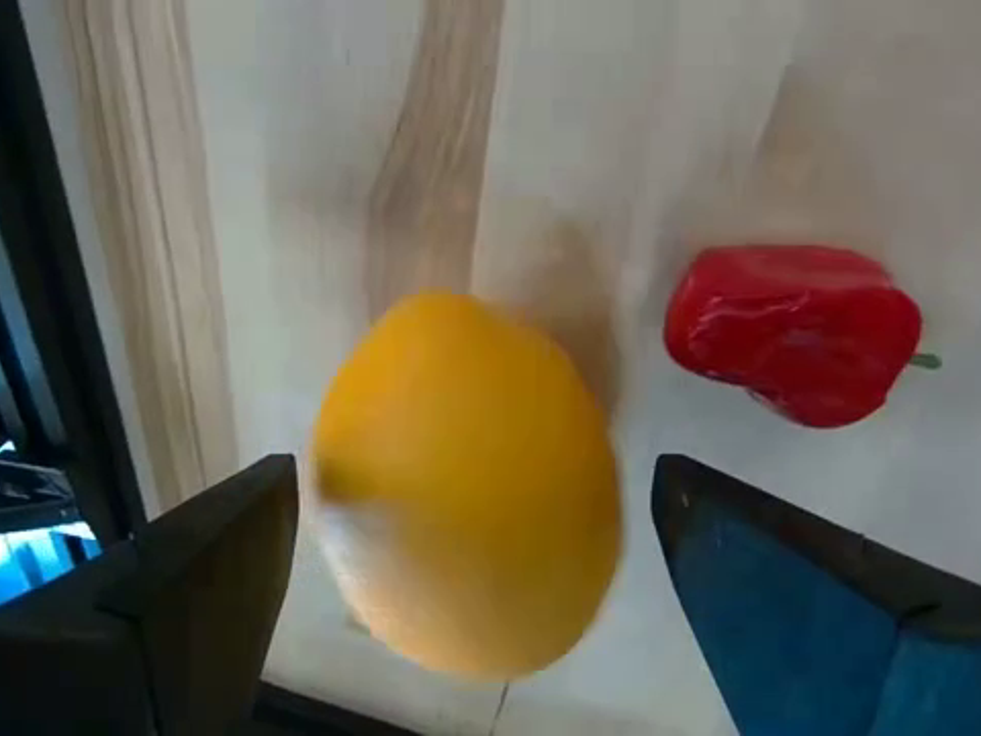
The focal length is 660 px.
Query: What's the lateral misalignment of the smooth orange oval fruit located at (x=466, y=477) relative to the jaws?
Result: left: 0.004 meters
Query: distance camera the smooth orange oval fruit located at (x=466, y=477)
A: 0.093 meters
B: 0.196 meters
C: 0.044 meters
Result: A
